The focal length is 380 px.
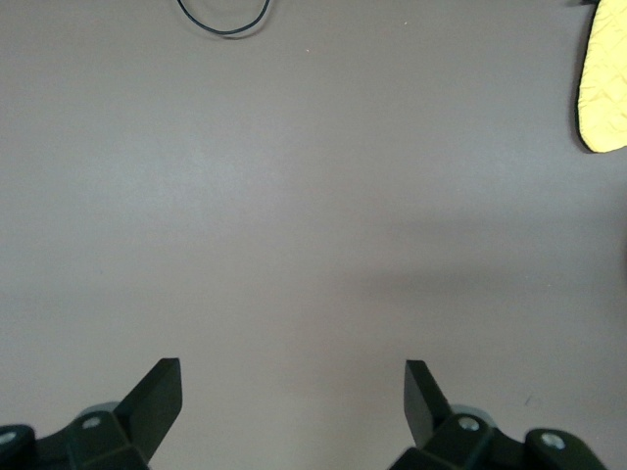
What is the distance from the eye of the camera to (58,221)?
0.618 meters

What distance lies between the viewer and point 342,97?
1.942ft

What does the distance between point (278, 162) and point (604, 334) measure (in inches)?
24.14

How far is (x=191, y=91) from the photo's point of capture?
59.3cm

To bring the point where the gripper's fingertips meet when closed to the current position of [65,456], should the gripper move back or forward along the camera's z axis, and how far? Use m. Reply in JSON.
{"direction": "back", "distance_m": 0.066}

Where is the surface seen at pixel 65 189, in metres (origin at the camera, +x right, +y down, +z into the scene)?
(-0.409, -0.081, 0.612)

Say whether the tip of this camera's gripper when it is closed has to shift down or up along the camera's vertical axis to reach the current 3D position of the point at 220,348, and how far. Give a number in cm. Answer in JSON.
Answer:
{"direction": "down", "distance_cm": 12.1}

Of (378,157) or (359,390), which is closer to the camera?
(378,157)

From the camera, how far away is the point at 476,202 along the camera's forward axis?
608 mm

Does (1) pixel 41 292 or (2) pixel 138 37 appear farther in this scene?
(1) pixel 41 292

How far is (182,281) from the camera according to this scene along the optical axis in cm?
62.7

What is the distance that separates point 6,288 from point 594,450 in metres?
1.040

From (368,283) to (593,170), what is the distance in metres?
0.401

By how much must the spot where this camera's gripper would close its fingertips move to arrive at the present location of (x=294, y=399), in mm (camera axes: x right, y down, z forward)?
(-28, 211, 483)

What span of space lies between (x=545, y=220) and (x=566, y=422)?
353mm

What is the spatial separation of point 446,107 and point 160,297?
0.556m

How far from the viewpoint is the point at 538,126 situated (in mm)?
595

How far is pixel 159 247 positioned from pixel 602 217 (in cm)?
72.2

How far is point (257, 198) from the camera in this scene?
61.0 cm

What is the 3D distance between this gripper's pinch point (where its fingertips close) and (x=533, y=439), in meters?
0.095

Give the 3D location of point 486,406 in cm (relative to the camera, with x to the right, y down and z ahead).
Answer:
(29.1, 28.8, 64.6)

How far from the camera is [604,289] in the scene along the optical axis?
622mm

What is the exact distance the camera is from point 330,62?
58.6 centimetres

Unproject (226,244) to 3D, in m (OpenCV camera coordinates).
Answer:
(-0.146, 0.008, 0.619)

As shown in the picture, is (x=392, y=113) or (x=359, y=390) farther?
(x=359, y=390)
